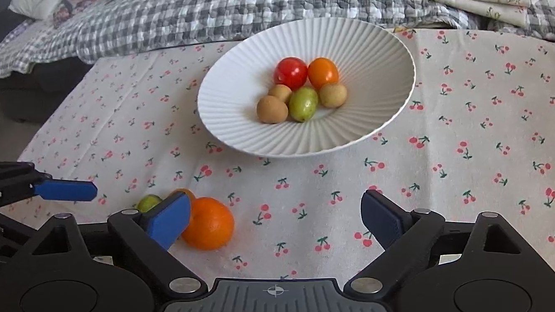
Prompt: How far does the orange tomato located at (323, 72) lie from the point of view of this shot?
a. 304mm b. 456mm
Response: a

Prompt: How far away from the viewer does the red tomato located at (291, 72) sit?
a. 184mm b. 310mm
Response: b

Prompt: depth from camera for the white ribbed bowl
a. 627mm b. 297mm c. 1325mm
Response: b

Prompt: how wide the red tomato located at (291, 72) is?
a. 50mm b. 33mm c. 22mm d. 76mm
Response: b

